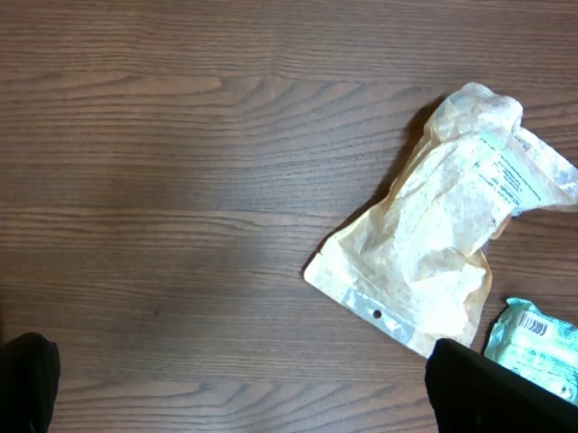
<question>To put the beige pouch on the opposite side of the teal packet located at <538, 347> in the camera's view, should it be moved left or right?</question>
<answer>right</answer>
<question>If the beige pouch were nudged slightly to the right from the camera's view, would the beige pouch and the teal packet located at <538, 347> end up closer together or further apart?</question>
<answer>closer together</answer>
